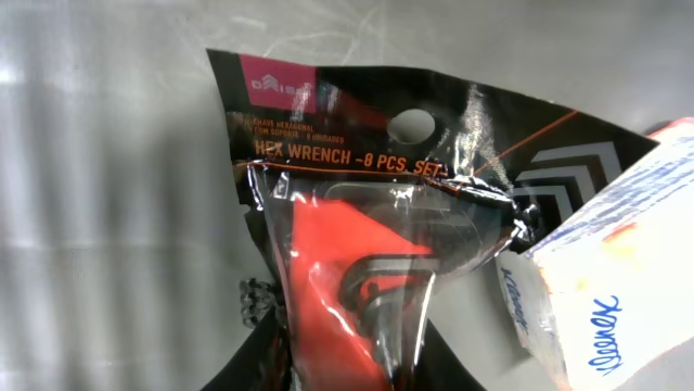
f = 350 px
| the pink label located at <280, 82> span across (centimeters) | 1 |
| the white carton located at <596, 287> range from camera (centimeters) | 9 |
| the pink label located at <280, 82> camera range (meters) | 0.08 |
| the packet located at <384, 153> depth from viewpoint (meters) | 0.09 |
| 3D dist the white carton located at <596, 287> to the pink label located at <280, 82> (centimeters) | 9 |
